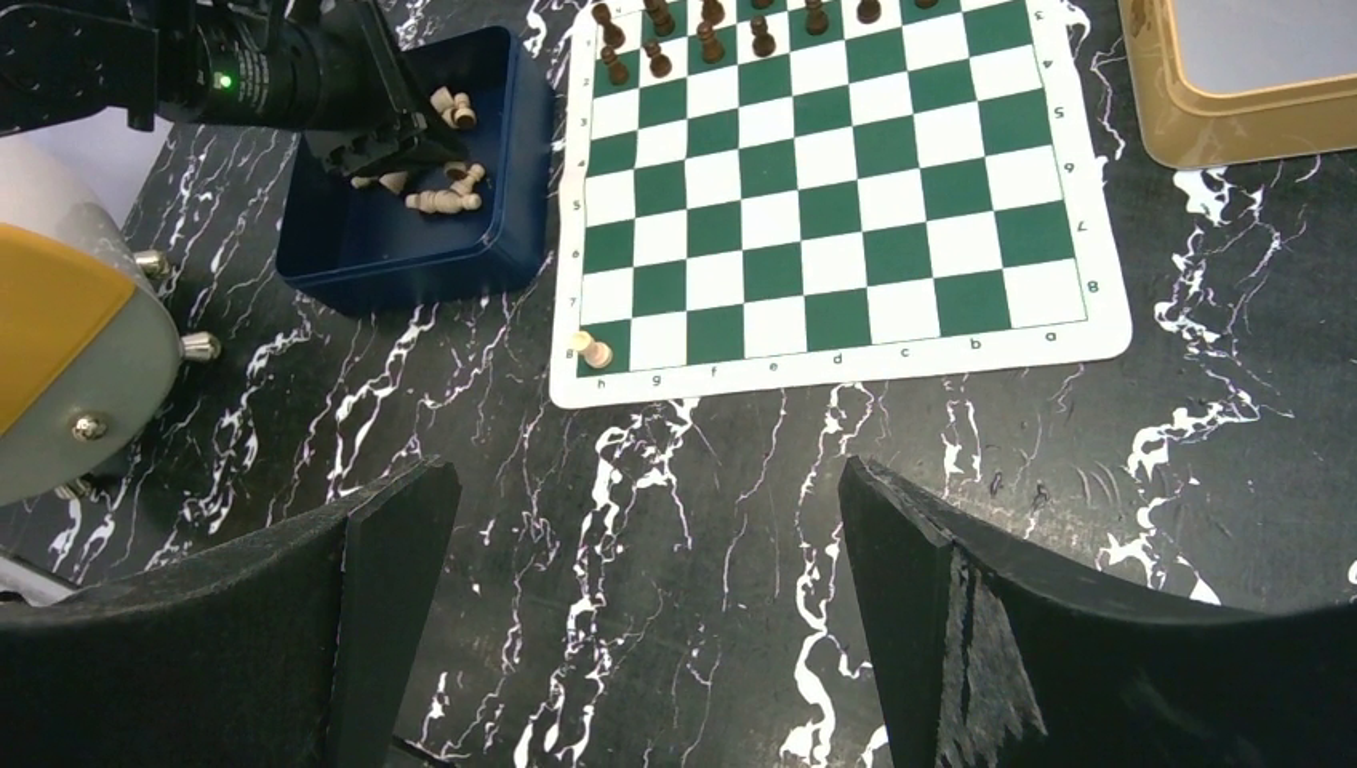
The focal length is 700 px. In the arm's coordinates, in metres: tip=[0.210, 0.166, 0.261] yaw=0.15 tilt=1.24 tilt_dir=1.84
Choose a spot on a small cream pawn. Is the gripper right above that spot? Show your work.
Small cream pawn: pixel (596, 352)
Going straight down, the gripper lands at: (819, 572)
Offset right in the image: about -0.125 m
Offset up in the image: about 0.137 m
Image right, in the arm's axes = (cos(yaw), sin(yaw)) = (cos(0.15), sin(0.15)) = (0.989, 0.149)
Image up, in the arm's axes = (-sin(yaw), cos(yaw)) = (-0.149, 0.989)
Move = offset right * image right + offset up * image up = -0.125 * (0.989, 0.149) + 0.137 * (-0.149, 0.989) = (-0.144, 0.117) m
New position = tip + move = (0.210, 0.166) + (-0.144, 0.117) = (0.066, 0.283) m
Distance to move = sqrt((-0.144)^2 + 0.117^2) = 0.186 m
Lined up (within 0.02 m)? 0.186 >= 0.02, so no
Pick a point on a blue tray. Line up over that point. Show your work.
Blue tray: pixel (375, 272)
Going straight down, the gripper lands at: (819, 572)
Offset right in the image: about -0.274 m
Offset up in the image: about 0.203 m
Image right, in the arm's axes = (cos(yaw), sin(yaw)) = (cos(0.15), sin(0.15)) = (0.989, 0.149)
Image up, in the arm's axes = (-sin(yaw), cos(yaw)) = (-0.149, 0.989)
Move = offset right * image right + offset up * image up = -0.274 * (0.989, 0.149) + 0.203 * (-0.149, 0.989) = (-0.301, 0.160) m
New position = tip + move = (0.210, 0.166) + (-0.301, 0.160) = (-0.091, 0.326) m
Distance to move = sqrt((-0.301)^2 + 0.160^2) = 0.341 m
Lined up already (within 0.02 m)? 0.341 >= 0.02, so no
